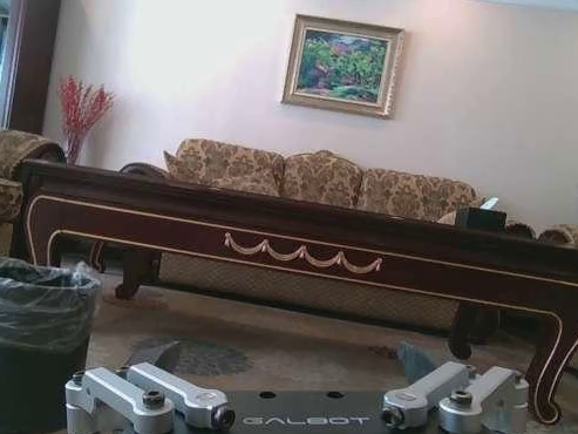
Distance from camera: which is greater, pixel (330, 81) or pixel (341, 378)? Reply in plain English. The more distant is pixel (330, 81).
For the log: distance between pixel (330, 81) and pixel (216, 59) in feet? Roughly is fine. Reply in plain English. 3ft
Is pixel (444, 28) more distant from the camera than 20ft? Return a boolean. False
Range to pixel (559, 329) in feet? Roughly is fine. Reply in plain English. Maybe 4ft.
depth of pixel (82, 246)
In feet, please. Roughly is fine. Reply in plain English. The depth is 10ft.
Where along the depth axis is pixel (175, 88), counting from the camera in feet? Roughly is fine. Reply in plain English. About 11ft from the camera.
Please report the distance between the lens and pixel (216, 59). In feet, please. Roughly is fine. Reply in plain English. It's roughly 11ft from the lens.
